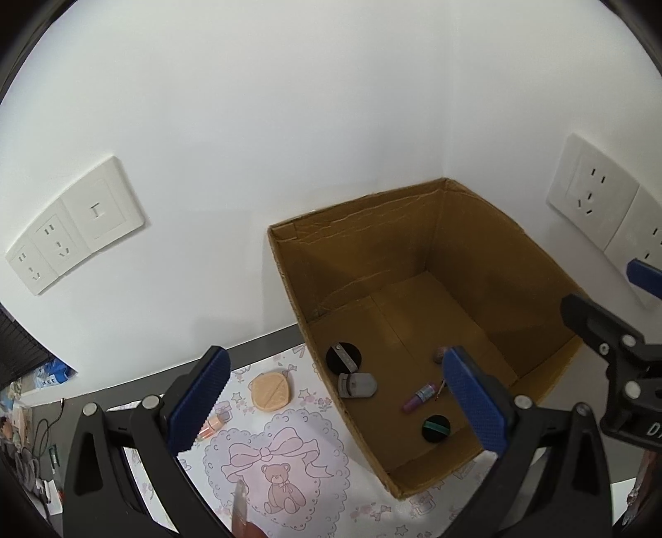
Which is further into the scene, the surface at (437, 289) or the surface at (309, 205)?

The surface at (437, 289) is more distant.

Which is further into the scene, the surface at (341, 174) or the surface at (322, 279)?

The surface at (322, 279) is more distant.

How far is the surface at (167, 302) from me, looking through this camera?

About 294mm.

